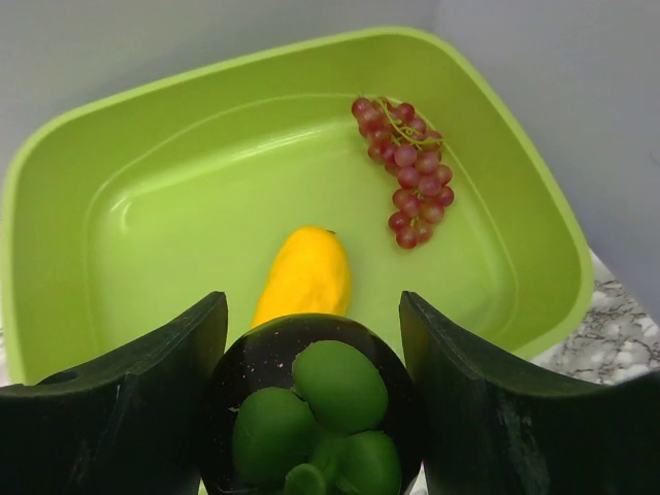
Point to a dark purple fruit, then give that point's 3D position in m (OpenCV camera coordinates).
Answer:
(309,408), at (-0.005, 0.037, 0.094)

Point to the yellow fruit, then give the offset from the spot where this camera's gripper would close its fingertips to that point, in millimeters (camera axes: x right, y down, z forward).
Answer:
(305,273), offset (-12, -3, 126)

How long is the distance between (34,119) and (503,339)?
37.4cm

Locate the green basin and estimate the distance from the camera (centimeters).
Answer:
(62, 206), 30.0 centimeters

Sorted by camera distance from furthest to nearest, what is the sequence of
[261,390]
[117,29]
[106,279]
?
[106,279], [117,29], [261,390]

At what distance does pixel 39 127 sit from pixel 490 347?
1.146 ft

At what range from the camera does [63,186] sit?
0.30 m

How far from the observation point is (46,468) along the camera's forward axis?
0.186ft

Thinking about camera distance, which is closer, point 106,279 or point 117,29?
point 117,29

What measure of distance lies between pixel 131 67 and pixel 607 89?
353 millimetres

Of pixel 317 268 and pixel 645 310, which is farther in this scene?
pixel 645 310

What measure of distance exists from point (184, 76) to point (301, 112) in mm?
104

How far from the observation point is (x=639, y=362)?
0.31 metres

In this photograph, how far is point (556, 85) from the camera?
329 mm

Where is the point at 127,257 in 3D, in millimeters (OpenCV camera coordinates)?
(-169, 6, 332)

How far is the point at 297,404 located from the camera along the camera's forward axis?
0.09 m

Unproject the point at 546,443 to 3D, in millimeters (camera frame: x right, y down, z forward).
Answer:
(29, 26, 54)

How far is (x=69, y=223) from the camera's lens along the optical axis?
0.30m

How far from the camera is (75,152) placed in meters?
0.30

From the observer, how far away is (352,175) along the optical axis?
0.36 meters
